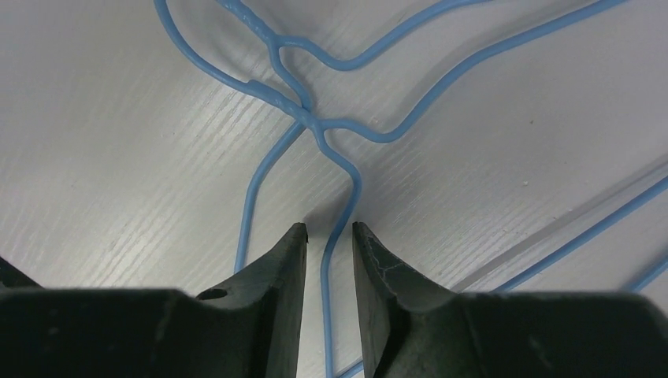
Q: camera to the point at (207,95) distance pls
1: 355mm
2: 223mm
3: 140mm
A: 3
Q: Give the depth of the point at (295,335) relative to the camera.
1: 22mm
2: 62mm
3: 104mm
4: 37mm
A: 3
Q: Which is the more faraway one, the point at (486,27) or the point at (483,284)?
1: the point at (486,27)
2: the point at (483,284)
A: 2
